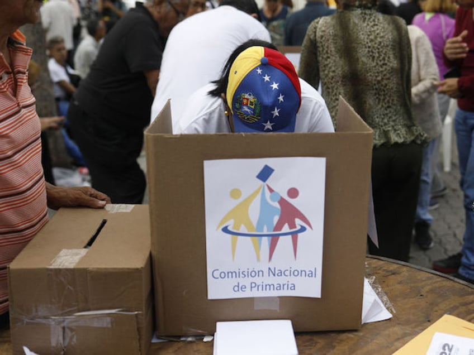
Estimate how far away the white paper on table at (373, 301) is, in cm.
131.9
